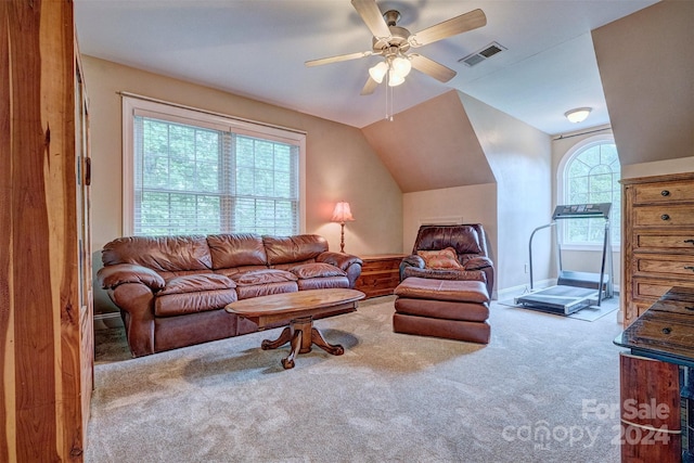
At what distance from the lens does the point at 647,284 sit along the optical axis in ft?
9.50

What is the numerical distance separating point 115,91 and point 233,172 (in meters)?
1.40

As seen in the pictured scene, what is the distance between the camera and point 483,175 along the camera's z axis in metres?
4.60

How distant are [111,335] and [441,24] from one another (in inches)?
150

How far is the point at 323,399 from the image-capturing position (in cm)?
186

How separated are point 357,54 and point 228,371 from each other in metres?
2.50

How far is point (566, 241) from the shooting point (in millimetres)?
5504

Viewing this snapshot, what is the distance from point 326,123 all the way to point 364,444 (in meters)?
4.38

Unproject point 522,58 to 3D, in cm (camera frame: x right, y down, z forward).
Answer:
(172, -170, 310)

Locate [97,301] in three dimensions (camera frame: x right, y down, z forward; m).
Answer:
(-2.46, 0.69, 3.12)

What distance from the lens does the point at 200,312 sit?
2766 mm

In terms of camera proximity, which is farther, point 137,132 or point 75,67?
point 137,132

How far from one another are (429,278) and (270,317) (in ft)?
6.30

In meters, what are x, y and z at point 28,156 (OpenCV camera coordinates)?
(-1.03, -0.24, 1.02)

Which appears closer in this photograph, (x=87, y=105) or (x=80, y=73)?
(x=80, y=73)

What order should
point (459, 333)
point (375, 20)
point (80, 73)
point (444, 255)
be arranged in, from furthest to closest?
point (444, 255) > point (459, 333) > point (375, 20) > point (80, 73)

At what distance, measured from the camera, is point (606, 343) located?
2.74m

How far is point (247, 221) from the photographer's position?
4184 millimetres

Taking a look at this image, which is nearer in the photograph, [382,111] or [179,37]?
[179,37]

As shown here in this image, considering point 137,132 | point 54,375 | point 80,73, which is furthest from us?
point 137,132

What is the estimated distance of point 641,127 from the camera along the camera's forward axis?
3.15 meters

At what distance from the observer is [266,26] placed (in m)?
2.62

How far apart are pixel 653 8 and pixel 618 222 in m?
3.45
